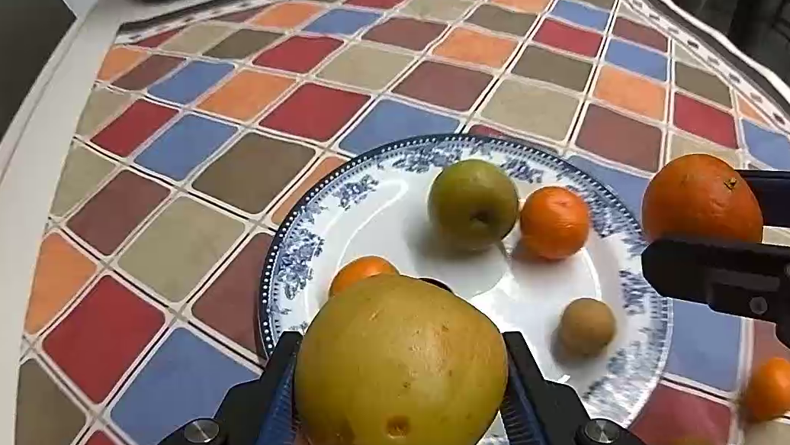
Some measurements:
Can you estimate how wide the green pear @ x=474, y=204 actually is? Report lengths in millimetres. Somewhere near 48 millimetres.
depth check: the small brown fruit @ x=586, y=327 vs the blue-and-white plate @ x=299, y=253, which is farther I think the blue-and-white plate.
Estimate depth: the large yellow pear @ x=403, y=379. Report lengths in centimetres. 8.3 centimetres from the camera.
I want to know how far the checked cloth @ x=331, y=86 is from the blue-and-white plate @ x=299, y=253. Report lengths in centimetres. That's roughly 18.1 centimetres.
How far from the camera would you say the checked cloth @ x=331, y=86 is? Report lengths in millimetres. Somewhere near 375 millimetres.
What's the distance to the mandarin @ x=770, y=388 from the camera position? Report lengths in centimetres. Estimated at 16.7 centimetres.
